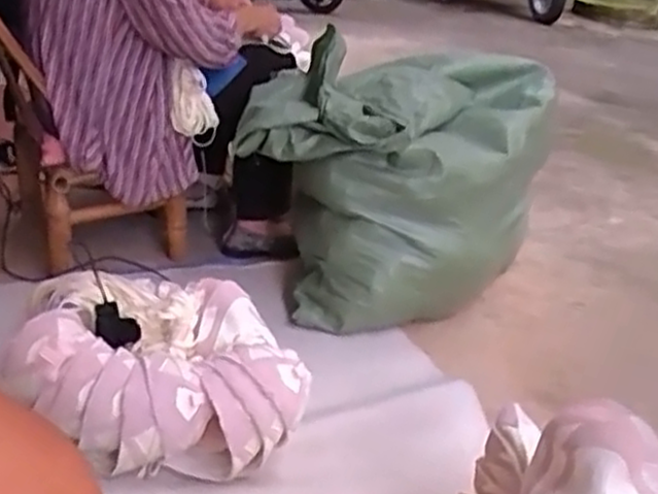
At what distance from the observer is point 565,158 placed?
9.175 feet

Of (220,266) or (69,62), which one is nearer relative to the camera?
(69,62)

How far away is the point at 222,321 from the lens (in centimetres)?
117.2

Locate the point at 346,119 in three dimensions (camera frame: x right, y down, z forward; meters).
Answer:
(0.029, -0.214, 1.336)

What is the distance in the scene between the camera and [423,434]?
49.35 inches

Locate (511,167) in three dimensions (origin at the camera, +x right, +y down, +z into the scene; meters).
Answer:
(0.317, -0.139, 1.419)

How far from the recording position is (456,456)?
1230mm

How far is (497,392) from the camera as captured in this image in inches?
52.94

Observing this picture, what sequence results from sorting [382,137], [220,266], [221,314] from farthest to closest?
[220,266] → [382,137] → [221,314]

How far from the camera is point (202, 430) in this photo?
1056 mm

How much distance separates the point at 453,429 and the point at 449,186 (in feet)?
1.317

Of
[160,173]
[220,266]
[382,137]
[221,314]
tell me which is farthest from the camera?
[220,266]

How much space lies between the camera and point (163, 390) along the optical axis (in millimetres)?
1061

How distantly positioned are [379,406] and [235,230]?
0.644 meters

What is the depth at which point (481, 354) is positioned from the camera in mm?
1462

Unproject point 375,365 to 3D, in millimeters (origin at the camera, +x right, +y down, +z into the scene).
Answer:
(81, 210, 1423)

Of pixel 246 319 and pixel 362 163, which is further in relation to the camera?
pixel 362 163

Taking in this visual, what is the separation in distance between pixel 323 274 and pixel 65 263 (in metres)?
0.492

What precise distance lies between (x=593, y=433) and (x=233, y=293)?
0.610m

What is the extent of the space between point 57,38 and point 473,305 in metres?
0.951

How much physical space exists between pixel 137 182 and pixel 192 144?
128 mm

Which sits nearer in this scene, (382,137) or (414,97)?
(382,137)

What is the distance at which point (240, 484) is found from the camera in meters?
1.085
